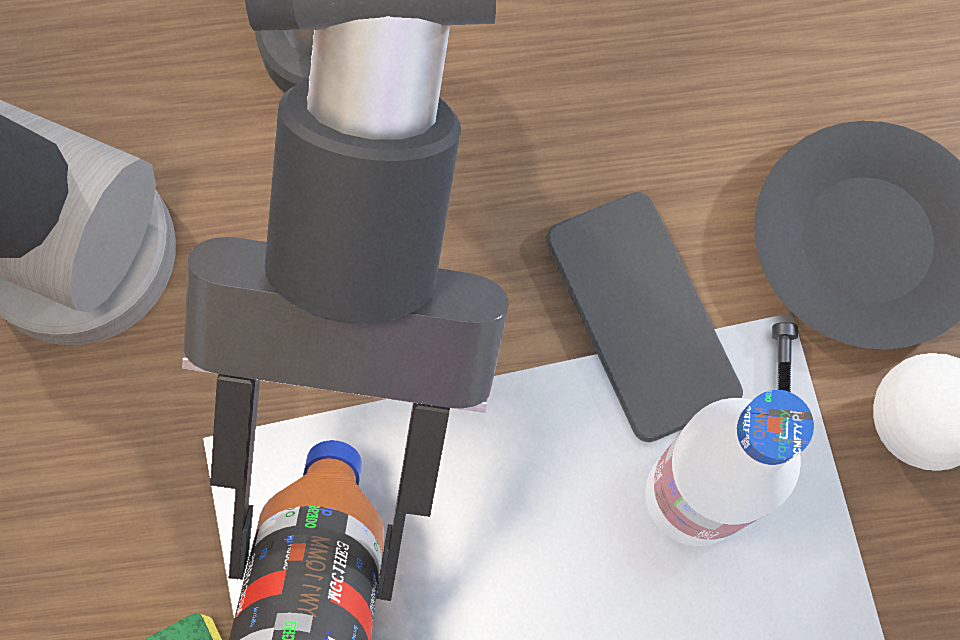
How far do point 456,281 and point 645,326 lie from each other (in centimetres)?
26.8

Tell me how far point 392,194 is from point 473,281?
3.36 inches

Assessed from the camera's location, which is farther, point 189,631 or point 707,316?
point 707,316

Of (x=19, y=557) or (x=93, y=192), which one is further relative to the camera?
(x=19, y=557)

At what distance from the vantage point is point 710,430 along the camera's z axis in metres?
0.674

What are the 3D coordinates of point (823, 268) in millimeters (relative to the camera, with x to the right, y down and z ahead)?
(208, -31, 862)

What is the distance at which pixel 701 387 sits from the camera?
839mm

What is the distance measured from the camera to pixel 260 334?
0.588 metres

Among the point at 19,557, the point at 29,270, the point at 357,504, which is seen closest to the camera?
the point at 357,504

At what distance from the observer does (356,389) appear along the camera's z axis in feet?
1.974

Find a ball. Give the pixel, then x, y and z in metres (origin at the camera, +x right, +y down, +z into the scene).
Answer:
(921, 411), at (0.243, 0.050, 0.783)

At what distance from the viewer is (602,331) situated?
2.781 feet

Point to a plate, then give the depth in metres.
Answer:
(864, 234), 0.868 metres

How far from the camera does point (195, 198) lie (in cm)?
87.8

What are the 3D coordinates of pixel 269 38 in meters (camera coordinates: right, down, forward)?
(-0.128, -0.171, 0.867)

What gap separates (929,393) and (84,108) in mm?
536

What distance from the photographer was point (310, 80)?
21.05 inches

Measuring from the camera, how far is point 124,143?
887 mm
